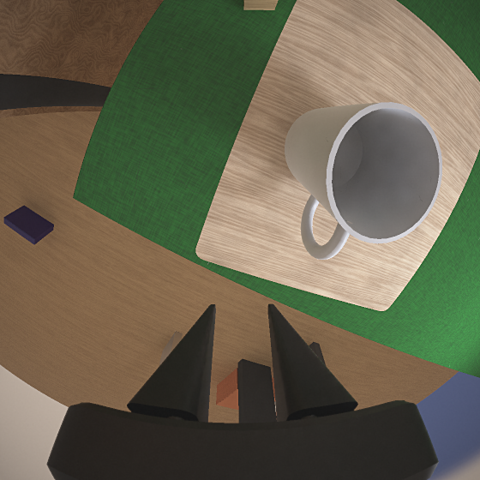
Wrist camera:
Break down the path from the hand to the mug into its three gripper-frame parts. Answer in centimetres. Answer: Right: 11.3 cm, up: 5.1 cm, forward: 11.1 cm
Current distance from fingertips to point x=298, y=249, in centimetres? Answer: About 14.9 cm
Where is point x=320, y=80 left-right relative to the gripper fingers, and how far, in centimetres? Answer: Right: 7.0 cm
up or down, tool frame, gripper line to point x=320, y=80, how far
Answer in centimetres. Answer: Up: 13.1 cm
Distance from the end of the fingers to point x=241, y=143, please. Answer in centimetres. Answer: About 14.6 cm
